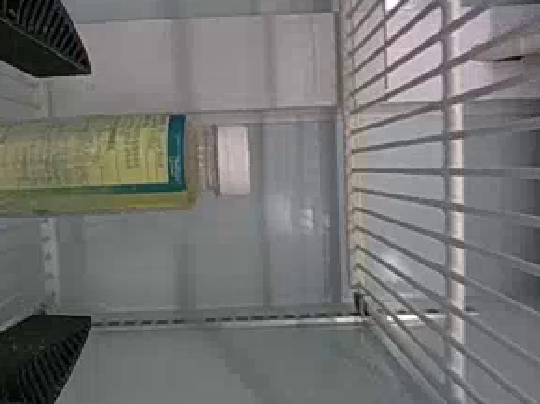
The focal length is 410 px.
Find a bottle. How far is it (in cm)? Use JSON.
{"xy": [92, 164], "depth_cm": 20.8}
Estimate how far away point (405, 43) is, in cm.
35.3
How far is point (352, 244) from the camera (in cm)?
36.4
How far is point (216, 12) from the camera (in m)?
0.381
